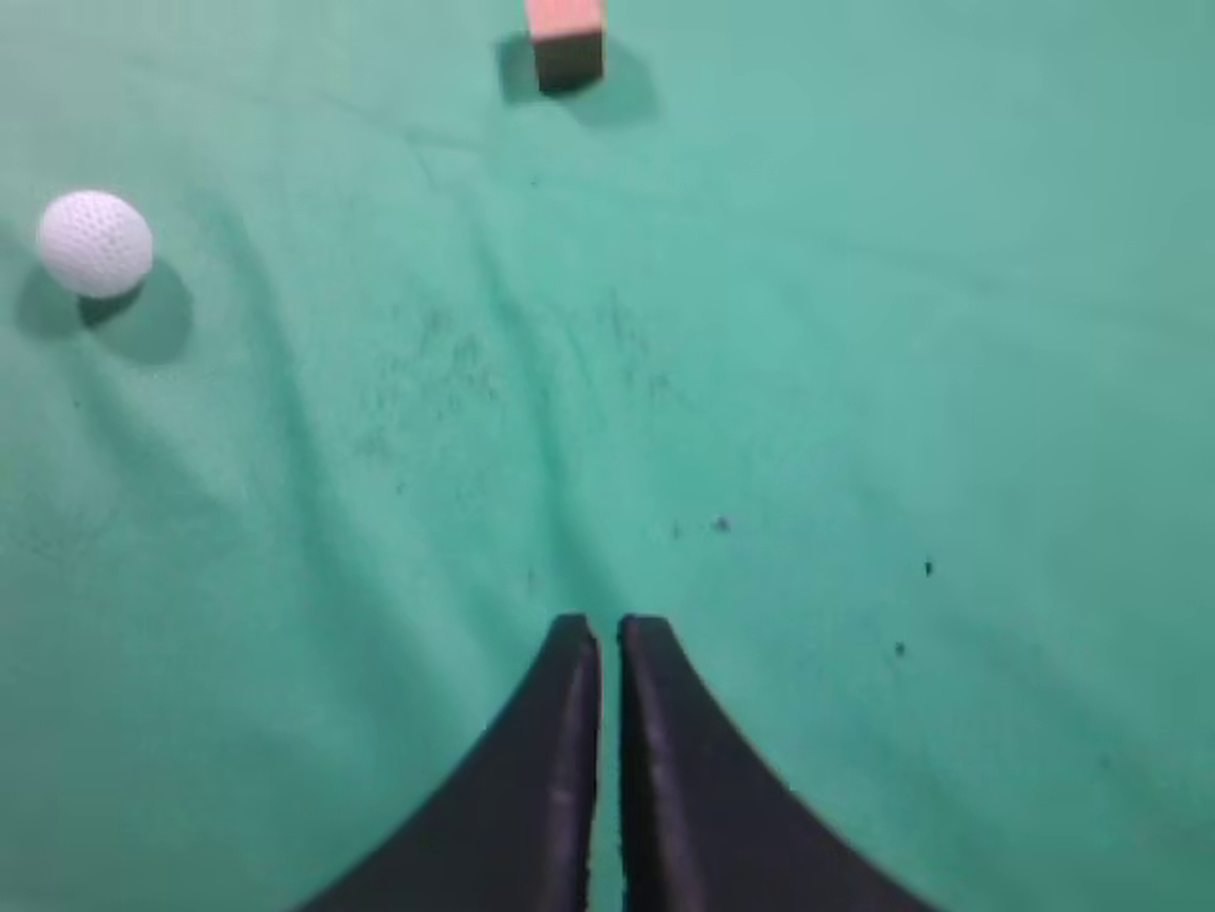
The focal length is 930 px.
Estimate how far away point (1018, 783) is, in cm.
32.1
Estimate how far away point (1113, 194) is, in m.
0.40
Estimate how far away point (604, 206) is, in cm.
40.2
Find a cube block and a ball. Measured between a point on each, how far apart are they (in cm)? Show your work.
Cube block: at (564, 42), depth ~ 39.6 cm
Ball: at (93, 242), depth ~ 35.9 cm
Gap across the image ~ 20.0 cm
Depth gap = 39.6 - 35.9 = 3.7 cm
Total distance = sqrt(gap across the image**2 + depth gap**2) = sqrt(20.0**2 + 3.7**2) = 20.3 cm
